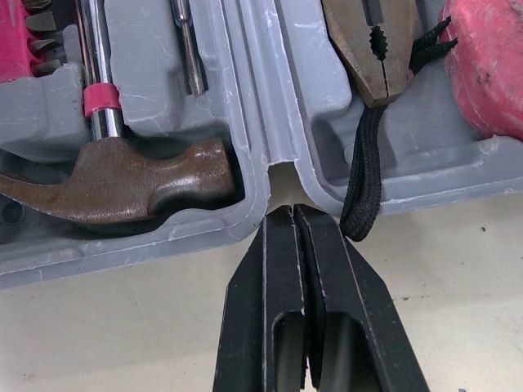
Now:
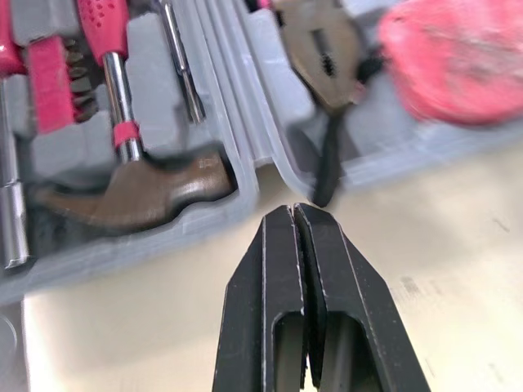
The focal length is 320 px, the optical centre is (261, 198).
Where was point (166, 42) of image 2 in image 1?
out of view
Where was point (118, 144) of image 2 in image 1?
[89, 113]
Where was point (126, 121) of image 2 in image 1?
[102, 82]
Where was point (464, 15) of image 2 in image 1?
out of view
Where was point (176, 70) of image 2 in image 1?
[173, 19]
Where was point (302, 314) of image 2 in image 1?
on the gripper
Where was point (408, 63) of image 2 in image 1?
[482, 53]
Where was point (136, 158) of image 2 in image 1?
[113, 135]
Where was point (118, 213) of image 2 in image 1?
[86, 207]
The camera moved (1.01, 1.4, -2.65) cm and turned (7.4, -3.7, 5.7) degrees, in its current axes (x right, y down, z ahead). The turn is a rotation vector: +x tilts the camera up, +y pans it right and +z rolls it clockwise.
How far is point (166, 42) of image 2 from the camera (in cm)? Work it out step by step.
Match in image 1: out of view, so can't triangulate
Depth by eye ≈ 14.1 cm
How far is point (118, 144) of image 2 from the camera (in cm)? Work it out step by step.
Match in image 1: (89, 113)
Lens distortion: small
Without the rotation = (89, 113) rotated by (-7.4, 3.7, -5.7) degrees = (113, 173)
Shift in y = 173 − 144 = 29 px
Pixels from centre = 173 − 198 = -25 px
Depth = (focal length × move down − pixels from centre × move ahead) ÷ shift = (320 × 1.4 − (-25) × (-2.65)) ÷ 29 = (448 − 66.25) ÷ 29 = 381.75 ÷ 29 = 13.2 cm
